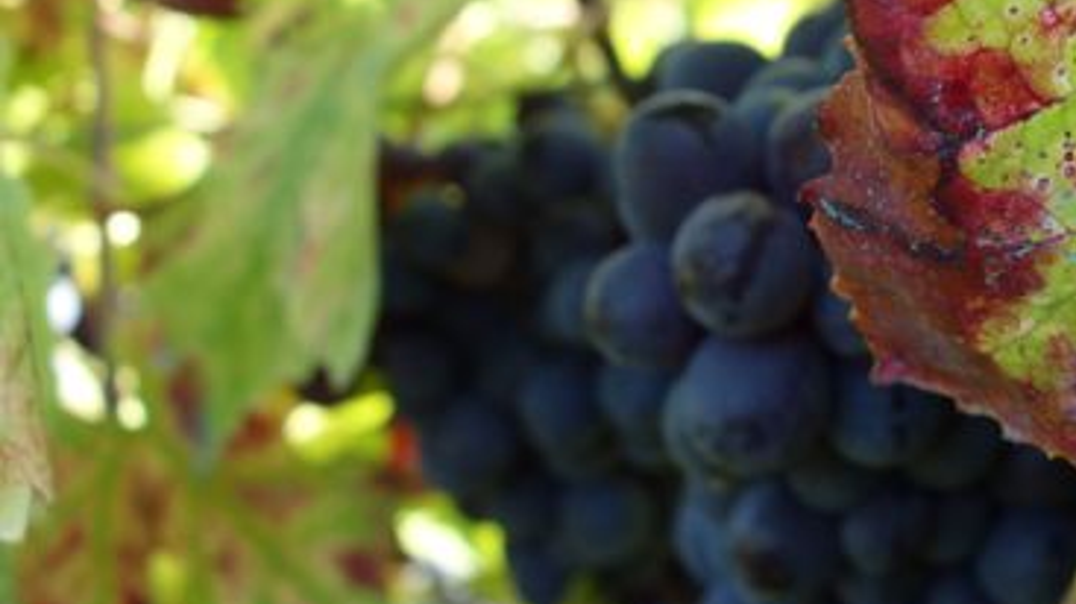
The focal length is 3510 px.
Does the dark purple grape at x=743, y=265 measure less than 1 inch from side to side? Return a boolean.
True
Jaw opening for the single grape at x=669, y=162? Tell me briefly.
Probably around 0.6 inches.
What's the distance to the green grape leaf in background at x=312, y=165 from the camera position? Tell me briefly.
15.4 inches from the camera.
